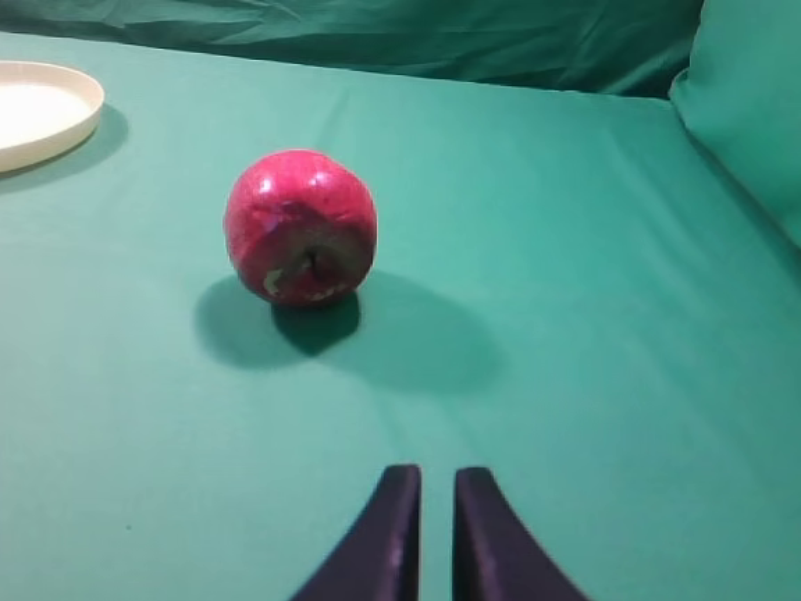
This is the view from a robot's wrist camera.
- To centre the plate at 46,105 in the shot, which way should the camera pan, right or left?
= left
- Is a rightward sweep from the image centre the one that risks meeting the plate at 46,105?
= no
